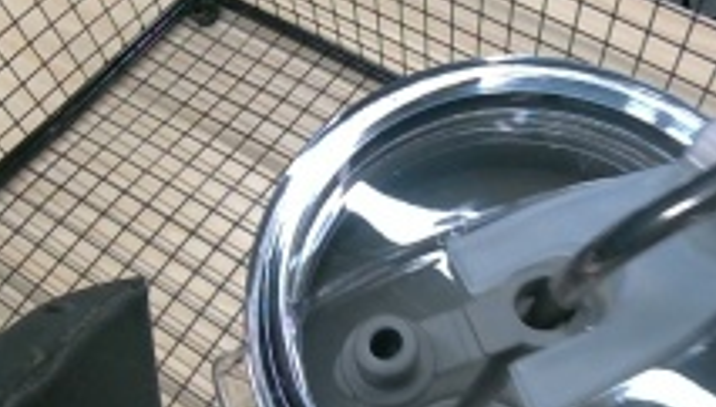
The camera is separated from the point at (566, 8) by 14.5in.
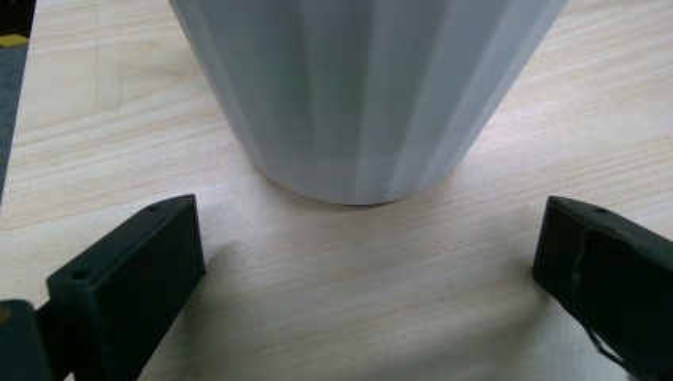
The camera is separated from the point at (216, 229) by 4.1in.
